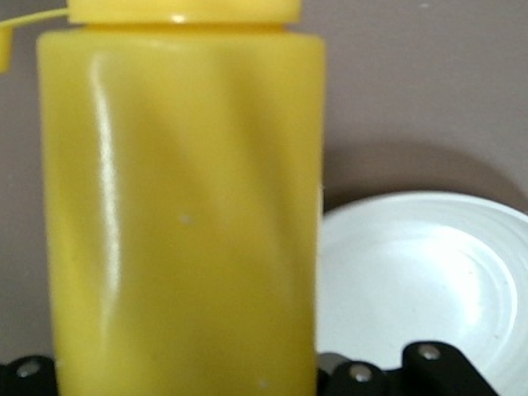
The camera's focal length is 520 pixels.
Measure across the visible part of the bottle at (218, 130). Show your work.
Real size ≈ 4.7 cm
Opposite edges: (43, 171), (323, 106)
Size in the image = √((323 - 43)² + (171 - 106)²) = 287 px
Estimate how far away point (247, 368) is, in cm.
8.3
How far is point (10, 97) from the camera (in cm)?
25.5
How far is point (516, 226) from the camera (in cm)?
25.9
